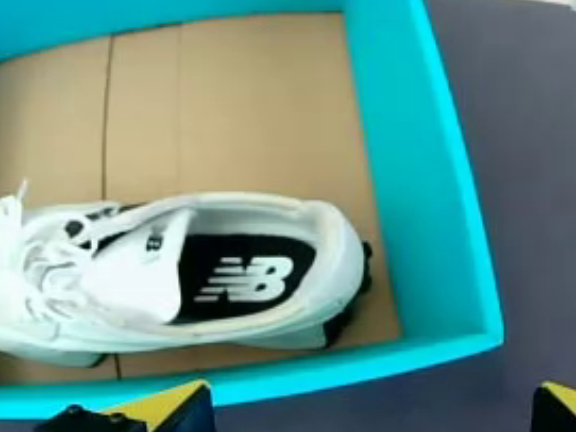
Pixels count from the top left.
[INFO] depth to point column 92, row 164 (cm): 33
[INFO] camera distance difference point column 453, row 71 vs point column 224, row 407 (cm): 8
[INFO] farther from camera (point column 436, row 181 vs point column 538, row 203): point column 538, row 203
